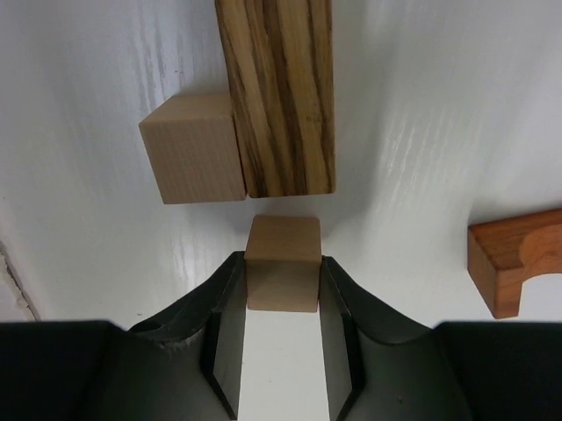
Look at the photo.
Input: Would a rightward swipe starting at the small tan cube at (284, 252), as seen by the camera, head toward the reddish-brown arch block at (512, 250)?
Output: Yes
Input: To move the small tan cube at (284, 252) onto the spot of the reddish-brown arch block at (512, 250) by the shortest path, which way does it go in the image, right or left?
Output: Right
